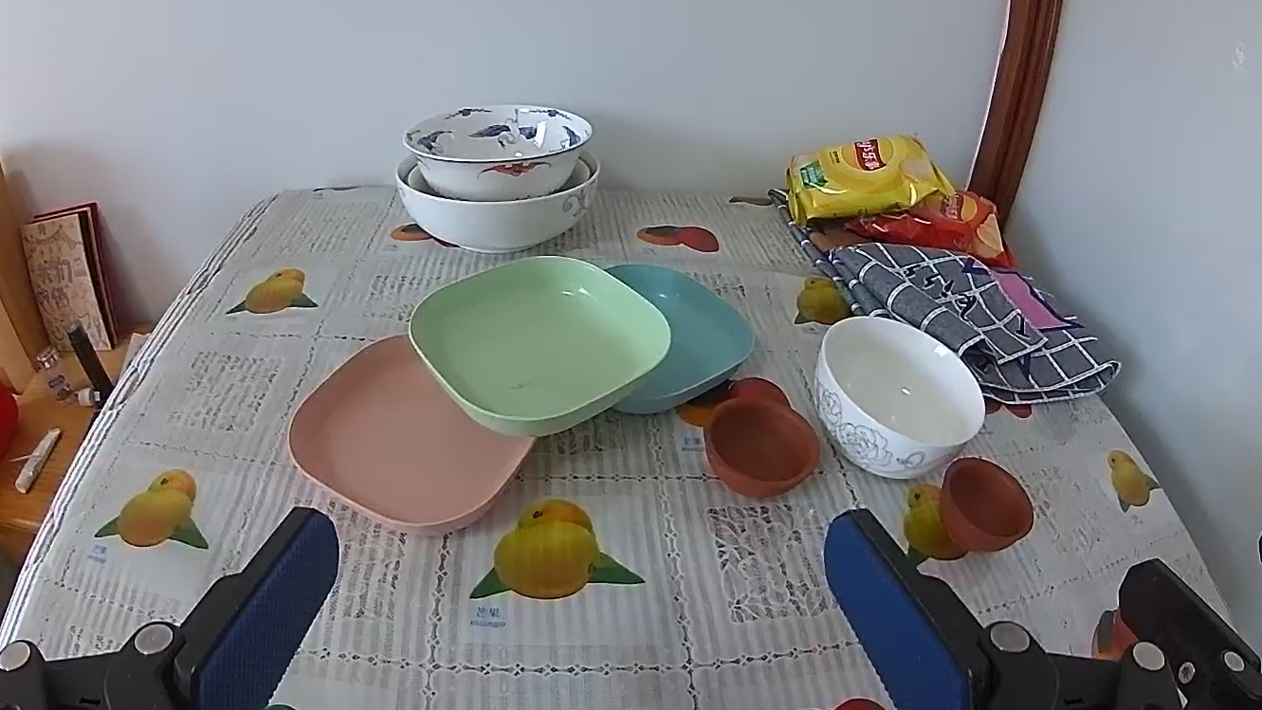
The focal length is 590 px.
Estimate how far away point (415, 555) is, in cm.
28.8
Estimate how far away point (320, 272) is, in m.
0.492
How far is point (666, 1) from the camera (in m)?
0.553
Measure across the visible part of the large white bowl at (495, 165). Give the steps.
True size ≈ 14.7 cm
Opposite edges: (415, 158), (585, 147)
Size in the image = √((585 - 415)² + (158 - 147)²) = 170 px
